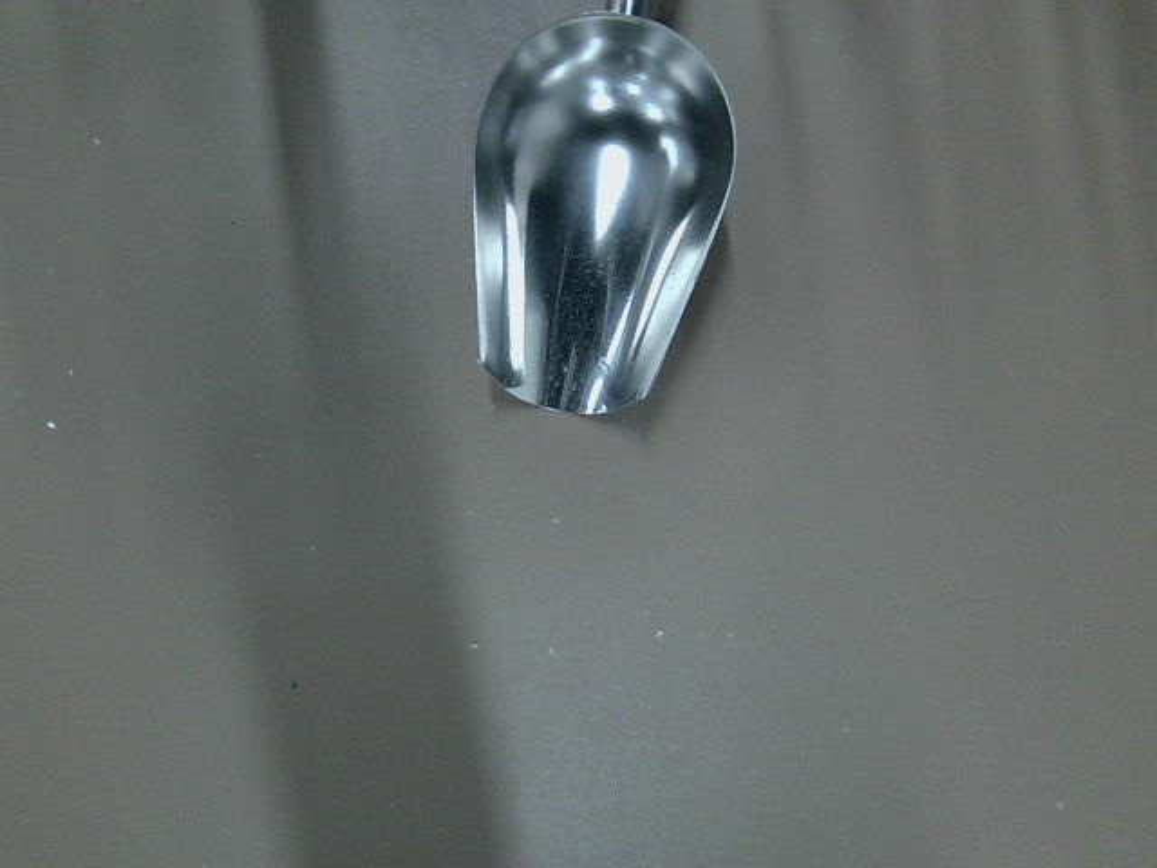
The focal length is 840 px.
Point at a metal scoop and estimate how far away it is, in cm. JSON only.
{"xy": [604, 158], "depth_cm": 32.5}
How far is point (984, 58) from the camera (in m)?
0.353
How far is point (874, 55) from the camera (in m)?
0.352
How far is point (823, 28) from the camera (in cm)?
35.2
